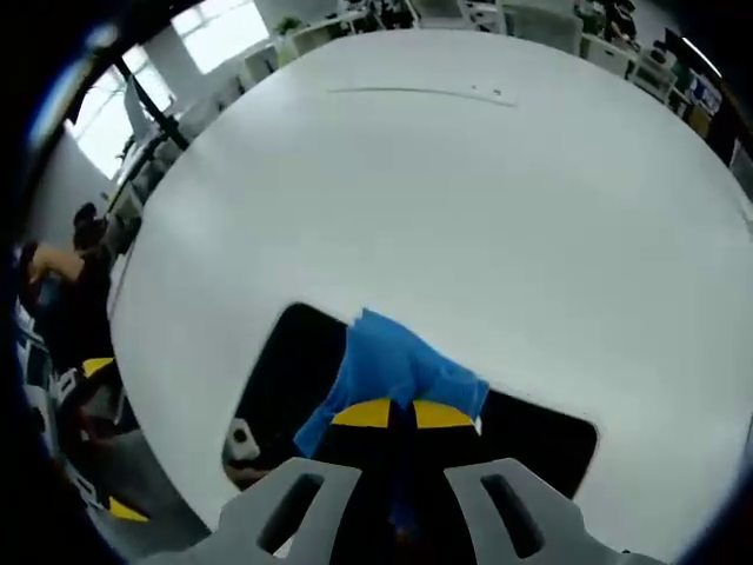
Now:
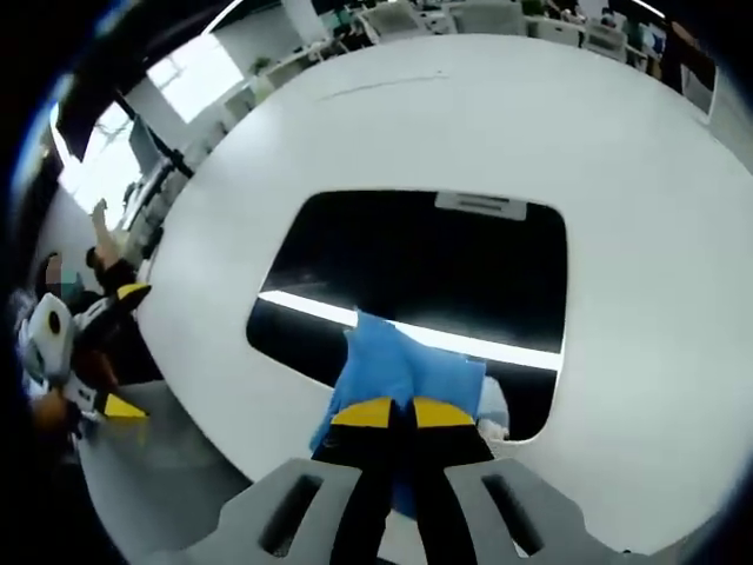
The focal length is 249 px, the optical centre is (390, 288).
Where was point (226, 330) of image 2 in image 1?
[200, 435]
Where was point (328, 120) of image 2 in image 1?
[336, 136]
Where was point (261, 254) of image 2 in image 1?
[229, 363]
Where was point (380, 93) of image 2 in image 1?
[414, 107]
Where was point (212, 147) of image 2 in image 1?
[224, 103]
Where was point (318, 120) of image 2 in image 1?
[322, 130]
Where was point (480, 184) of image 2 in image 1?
[529, 369]
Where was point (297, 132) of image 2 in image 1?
[292, 142]
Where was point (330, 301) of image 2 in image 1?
hidden
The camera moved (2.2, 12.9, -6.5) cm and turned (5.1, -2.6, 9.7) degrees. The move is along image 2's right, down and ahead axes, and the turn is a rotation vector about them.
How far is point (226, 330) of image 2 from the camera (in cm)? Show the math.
Match in image 1: (200, 435)
Lens distortion: too large to triangulate
Depth ≈ 20.1 cm
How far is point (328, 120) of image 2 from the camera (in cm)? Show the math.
Match in image 1: (336, 136)
Lens distortion: too large to triangulate
Depth ≈ 32.2 cm
